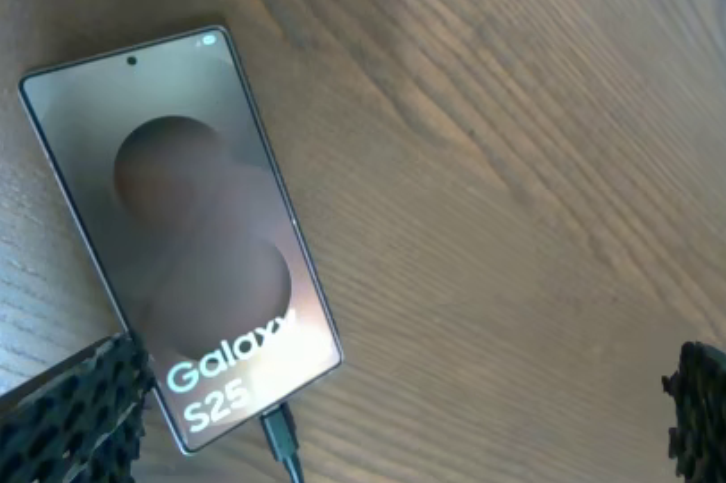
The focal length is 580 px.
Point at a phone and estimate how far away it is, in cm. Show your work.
Location: (142, 111)
Edges: (119, 51), (270, 404)
Span in the image = sqrt((270 - 119)^2 + (404 - 51)^2) = 384 px
Real span: about 15.9 cm
Distance from the camera = focal length * real span / span in the image = 580 * 15.9 / 384 = 24.0 cm
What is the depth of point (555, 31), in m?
0.37
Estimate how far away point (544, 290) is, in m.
0.37
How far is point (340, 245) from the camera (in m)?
0.29
